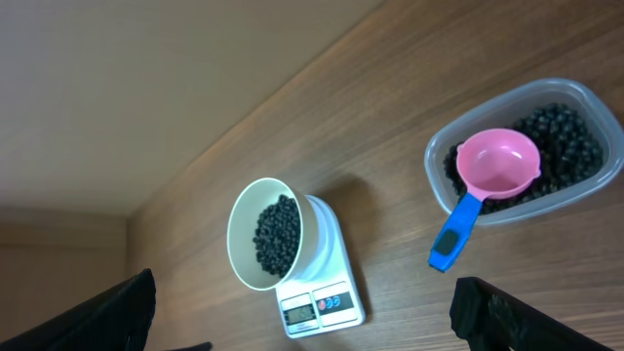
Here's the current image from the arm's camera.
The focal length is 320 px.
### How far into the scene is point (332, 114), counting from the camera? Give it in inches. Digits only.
22.2

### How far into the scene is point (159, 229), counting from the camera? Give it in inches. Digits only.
36.0

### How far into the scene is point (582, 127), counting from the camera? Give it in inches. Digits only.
11.8

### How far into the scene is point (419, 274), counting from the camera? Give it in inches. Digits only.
16.3

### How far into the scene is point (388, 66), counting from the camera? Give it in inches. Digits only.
19.9

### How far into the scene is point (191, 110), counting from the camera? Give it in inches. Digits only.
26.7

